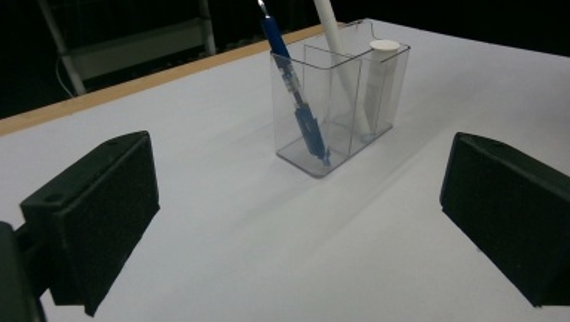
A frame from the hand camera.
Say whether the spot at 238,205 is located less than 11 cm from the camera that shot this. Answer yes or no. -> No.
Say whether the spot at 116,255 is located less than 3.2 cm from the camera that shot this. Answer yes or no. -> No.
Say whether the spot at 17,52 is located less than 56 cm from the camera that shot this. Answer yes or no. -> No.
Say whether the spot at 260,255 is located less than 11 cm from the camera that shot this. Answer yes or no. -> No.
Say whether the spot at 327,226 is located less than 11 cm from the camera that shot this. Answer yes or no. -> No.
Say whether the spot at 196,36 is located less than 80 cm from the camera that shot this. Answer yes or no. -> No.
